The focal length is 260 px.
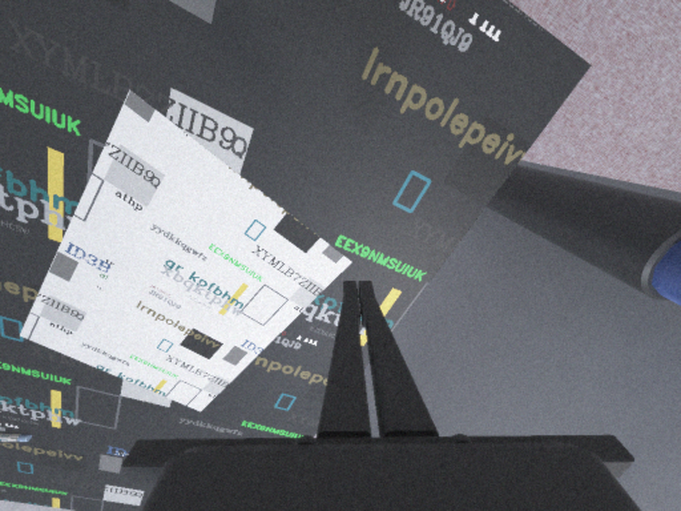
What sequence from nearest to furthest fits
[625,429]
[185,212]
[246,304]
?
1. [185,212]
2. [246,304]
3. [625,429]

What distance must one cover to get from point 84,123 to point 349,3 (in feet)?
0.668

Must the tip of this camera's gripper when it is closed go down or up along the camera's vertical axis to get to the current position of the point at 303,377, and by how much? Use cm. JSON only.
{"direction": "down", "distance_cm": 13.4}

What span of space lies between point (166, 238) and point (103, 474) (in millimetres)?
457

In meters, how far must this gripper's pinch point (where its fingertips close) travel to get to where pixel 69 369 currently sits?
0.384

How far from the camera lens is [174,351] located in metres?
0.295

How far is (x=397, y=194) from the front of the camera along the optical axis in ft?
0.723

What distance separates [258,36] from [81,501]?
0.741m

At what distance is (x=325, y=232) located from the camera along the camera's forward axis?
0.234m

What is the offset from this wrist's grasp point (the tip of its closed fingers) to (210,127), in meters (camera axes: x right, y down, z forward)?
(-0.105, -0.111, 0.060)

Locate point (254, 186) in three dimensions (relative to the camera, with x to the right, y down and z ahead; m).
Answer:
(-0.070, -0.056, 0.214)

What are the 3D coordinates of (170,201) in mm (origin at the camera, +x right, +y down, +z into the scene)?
(-142, -45, 217)

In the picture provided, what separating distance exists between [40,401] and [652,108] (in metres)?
1.793

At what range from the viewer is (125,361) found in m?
0.299

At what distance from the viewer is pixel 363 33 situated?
171 millimetres

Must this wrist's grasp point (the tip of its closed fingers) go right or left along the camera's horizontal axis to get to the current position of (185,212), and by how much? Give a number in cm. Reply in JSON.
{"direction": "left", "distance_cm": 14.1}

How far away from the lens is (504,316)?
0.498 metres

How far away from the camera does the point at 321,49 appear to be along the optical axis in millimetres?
174

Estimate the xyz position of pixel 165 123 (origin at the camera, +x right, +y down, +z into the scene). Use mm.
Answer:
(-128, -97, 191)

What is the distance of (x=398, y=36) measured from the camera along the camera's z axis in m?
0.172

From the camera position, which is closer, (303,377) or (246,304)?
(246,304)

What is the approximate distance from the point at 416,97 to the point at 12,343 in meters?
0.473

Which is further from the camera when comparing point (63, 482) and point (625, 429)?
point (63, 482)

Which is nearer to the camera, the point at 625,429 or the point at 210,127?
the point at 210,127

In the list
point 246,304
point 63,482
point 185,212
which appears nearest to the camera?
point 185,212

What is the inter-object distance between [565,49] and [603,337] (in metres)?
0.363

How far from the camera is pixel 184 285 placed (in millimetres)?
255
